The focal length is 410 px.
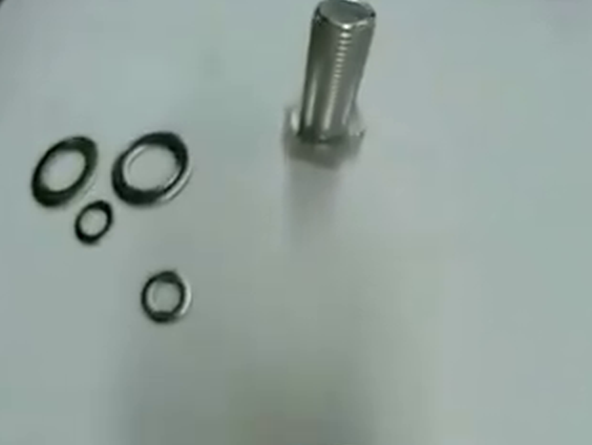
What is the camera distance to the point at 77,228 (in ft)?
0.478

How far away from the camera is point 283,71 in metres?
0.182

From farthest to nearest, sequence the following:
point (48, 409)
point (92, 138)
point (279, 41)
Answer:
point (279, 41) > point (92, 138) > point (48, 409)

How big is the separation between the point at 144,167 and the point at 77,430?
10.5cm

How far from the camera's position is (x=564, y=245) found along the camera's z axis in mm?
153

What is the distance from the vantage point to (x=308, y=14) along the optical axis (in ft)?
0.666

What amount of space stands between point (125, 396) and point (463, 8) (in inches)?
10.83

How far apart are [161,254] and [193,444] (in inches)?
2.67

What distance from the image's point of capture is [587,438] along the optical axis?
0.385 feet

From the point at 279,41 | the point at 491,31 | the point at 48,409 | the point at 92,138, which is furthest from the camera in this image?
the point at 491,31

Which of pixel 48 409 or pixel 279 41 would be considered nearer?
pixel 48 409

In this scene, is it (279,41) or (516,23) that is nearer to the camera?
(279,41)

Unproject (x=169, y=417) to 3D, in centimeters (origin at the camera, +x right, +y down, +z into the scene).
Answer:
(-4.4, 6.3, 11.9)

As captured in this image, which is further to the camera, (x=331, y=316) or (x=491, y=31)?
(x=491, y=31)

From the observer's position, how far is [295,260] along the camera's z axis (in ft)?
0.472

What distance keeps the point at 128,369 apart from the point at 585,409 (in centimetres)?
18.1

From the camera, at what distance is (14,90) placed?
0.181 metres

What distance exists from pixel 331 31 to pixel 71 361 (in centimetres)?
13.9

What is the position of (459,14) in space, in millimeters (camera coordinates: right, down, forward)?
(96, -136, 216)

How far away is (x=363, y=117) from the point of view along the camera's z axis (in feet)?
0.565

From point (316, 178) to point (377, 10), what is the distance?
0.406 ft

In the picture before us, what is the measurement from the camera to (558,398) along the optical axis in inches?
4.91

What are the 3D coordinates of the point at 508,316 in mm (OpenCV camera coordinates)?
(82, 34, 138)
